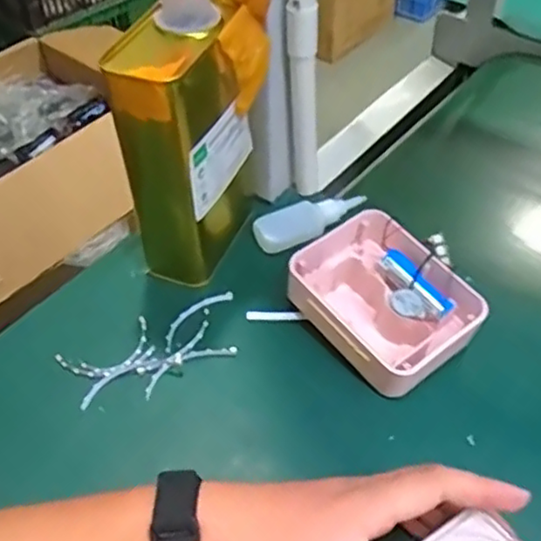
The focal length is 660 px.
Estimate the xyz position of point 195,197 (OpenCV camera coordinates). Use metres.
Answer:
(-0.056, -0.054, 0.492)

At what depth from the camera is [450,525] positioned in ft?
1.242

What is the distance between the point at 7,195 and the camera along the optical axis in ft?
4.061

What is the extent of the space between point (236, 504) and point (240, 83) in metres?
0.296

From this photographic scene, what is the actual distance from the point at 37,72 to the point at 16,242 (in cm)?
45.9

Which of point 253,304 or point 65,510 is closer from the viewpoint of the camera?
point 65,510

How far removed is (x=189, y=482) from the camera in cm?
37.1

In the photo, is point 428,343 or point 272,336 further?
point 272,336

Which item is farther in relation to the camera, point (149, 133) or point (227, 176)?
point (227, 176)

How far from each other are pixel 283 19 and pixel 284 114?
88mm

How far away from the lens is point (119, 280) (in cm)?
56.0

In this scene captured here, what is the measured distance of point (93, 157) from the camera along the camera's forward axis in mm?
1331

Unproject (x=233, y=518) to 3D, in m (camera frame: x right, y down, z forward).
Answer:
(-0.020, 0.133, 0.357)

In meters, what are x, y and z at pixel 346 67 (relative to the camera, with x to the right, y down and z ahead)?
(0.242, -0.645, 2.120)

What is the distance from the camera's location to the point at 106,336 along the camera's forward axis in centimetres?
53.0

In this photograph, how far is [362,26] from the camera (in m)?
2.090

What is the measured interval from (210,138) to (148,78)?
7.5 cm

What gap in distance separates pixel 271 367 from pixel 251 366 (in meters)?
0.017

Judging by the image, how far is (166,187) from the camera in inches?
19.81

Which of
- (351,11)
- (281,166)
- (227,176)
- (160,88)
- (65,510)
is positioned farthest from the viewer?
(351,11)

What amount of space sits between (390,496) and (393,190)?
20.79 inches

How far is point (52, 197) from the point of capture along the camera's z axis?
132.8cm

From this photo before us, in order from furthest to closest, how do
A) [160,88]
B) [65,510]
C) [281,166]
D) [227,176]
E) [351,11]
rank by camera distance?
[351,11], [281,166], [227,176], [160,88], [65,510]
